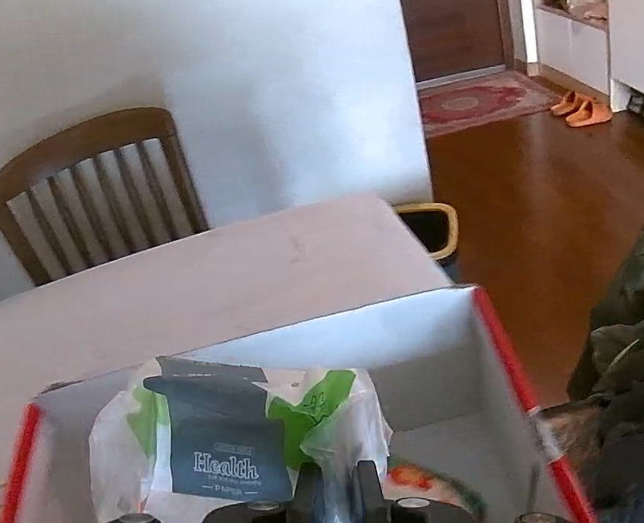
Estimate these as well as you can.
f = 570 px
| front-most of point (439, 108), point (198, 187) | Point (198, 187). |
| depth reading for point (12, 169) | 1.087 m. |
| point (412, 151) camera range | 1.428 m. |
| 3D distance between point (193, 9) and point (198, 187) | 0.428 m. |
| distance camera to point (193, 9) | 1.139 m. |
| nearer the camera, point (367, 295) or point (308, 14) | Point (367, 295). |
